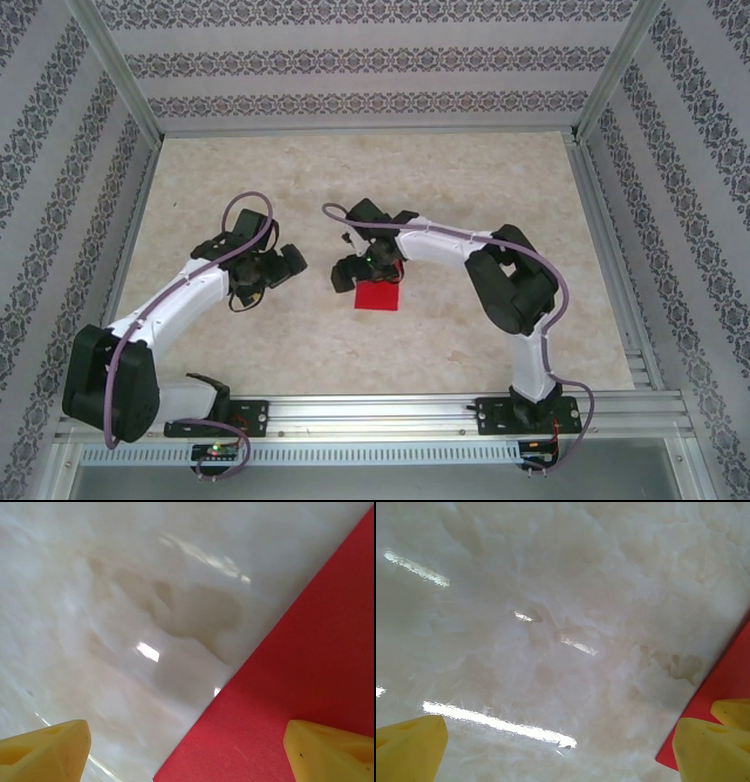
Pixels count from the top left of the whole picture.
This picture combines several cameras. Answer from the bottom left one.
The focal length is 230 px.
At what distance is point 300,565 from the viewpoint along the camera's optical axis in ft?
0.253

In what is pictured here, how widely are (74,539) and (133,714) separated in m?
0.091

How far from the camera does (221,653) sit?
0.095 m

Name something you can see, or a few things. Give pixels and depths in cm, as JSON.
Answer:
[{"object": "red sheet", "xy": [292, 694], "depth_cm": 8.9}]

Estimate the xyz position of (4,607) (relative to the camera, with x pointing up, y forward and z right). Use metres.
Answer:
(0.022, 0.137, -0.110)

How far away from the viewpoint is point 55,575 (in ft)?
0.380

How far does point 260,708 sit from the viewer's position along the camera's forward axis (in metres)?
0.095

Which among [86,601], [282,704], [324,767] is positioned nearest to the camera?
[324,767]

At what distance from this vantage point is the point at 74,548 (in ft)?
0.353

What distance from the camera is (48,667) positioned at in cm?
13.6

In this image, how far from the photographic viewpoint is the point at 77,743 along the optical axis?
8.4cm

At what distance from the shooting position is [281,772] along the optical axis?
98 millimetres

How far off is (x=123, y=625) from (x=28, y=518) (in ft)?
0.237

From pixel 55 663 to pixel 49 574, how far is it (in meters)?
0.050

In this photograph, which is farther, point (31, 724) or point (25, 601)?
point (31, 724)

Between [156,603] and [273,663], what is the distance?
0.177 feet

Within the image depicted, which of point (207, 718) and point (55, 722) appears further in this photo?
point (55, 722)

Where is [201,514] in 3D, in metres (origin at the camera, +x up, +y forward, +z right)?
(0.048, 0.084, 0.005)
